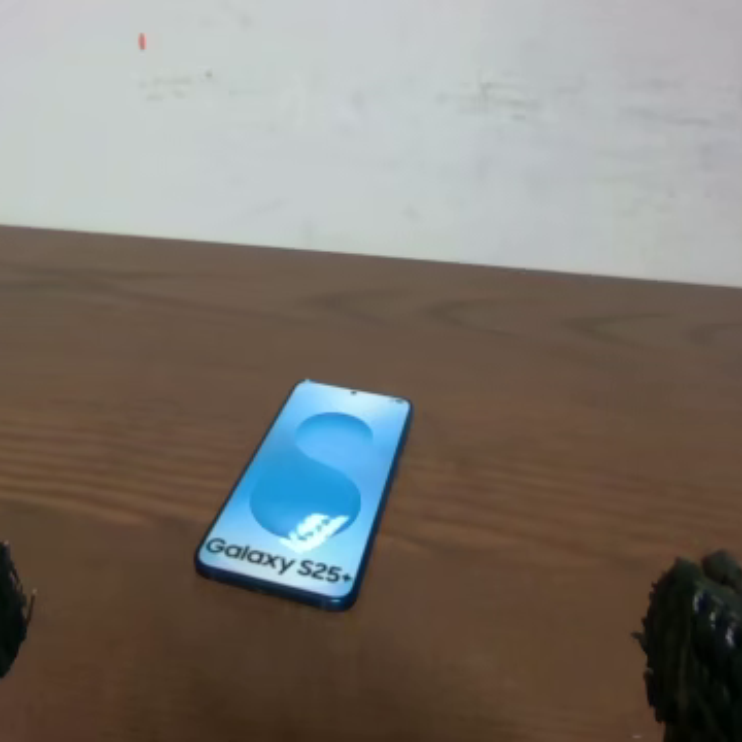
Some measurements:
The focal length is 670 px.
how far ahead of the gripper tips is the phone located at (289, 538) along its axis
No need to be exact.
The phone located at (289, 538) is 17 cm ahead.

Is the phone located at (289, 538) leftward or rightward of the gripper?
The phone located at (289, 538)? left.

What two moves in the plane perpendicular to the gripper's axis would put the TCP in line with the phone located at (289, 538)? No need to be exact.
You'd move 2 cm to the left and 13 cm down.

